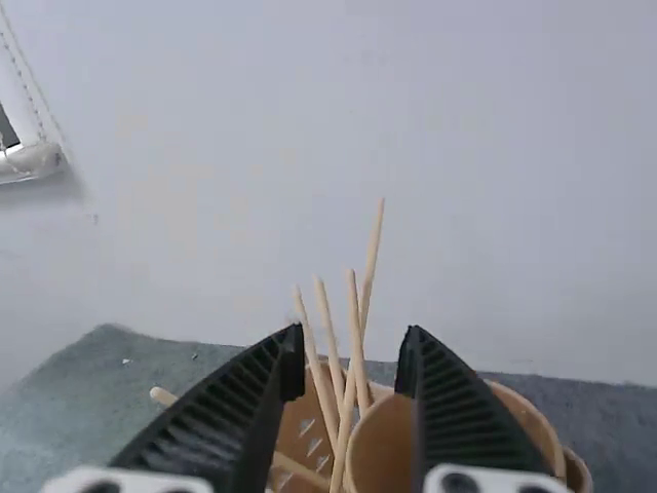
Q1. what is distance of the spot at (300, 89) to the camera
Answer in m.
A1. 0.366 m.

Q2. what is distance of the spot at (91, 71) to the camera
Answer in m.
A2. 0.425 m.

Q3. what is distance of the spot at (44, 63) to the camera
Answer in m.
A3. 0.437 m.

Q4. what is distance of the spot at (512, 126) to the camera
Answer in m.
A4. 0.329 m.

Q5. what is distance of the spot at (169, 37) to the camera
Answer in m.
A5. 0.379 m.

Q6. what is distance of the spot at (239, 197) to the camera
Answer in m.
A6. 0.454 m.

